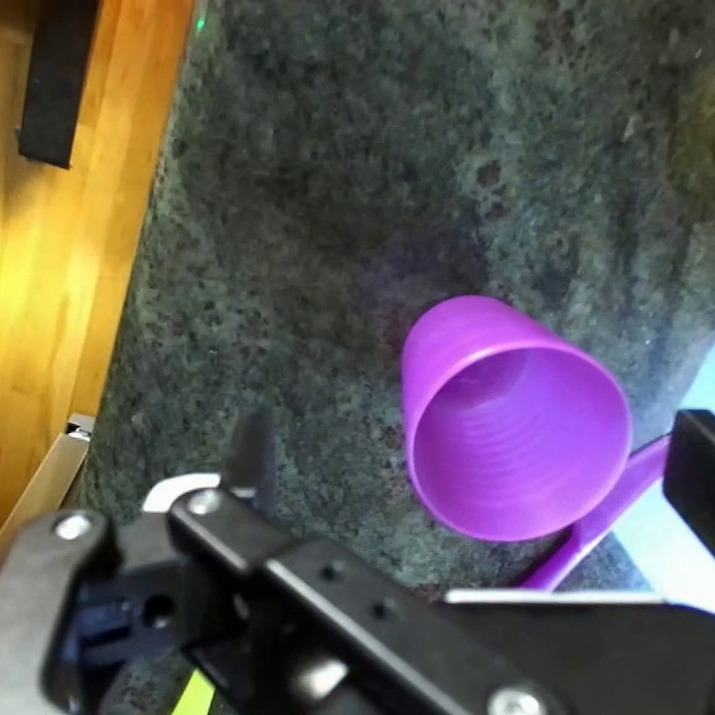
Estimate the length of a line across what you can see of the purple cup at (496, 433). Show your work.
Actual span ≈ 7.6 cm
Opposite edges: (441, 522), (557, 336)
Span in pixels = √((557 − 441)² + (522 − 336)²) = 219 px
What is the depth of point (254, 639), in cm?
9.7
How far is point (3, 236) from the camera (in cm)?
121.0
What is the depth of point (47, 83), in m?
1.018
